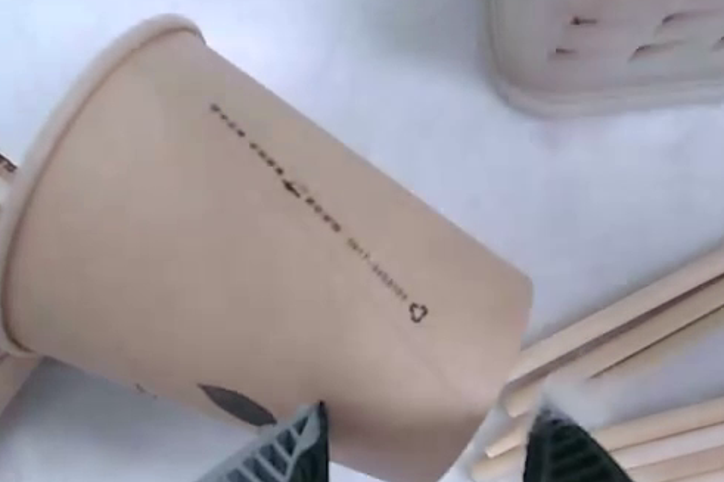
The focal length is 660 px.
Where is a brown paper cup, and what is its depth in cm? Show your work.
Pixel: (195, 248)
Edges: (26, 160), (522, 332)
Apparent size = sqrt((522 - 26)^2 + (332 - 160)^2) = 525 px
Actual size ≈ 8.9 cm
Distance from the camera = focal length * actual size / apparent size = 660 * 8.9 / 525 = 11.2 cm
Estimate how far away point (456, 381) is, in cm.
12.1
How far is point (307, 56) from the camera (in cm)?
17.3
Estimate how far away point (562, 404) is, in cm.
16.8
